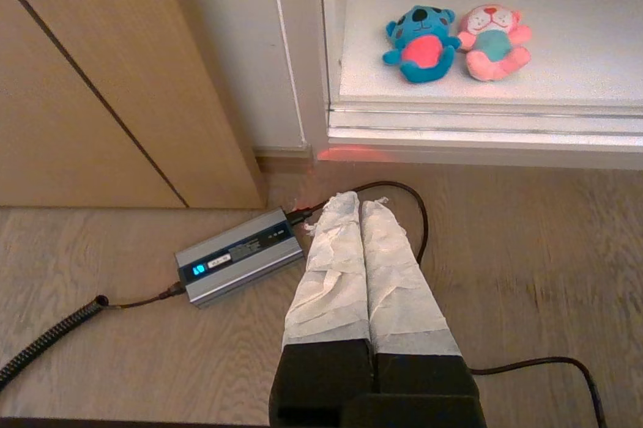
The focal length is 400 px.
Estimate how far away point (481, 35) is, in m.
0.808
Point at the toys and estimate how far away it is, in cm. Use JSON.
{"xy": [423, 44], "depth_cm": 79.5}
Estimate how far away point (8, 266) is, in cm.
84.3
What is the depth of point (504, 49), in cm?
78.6
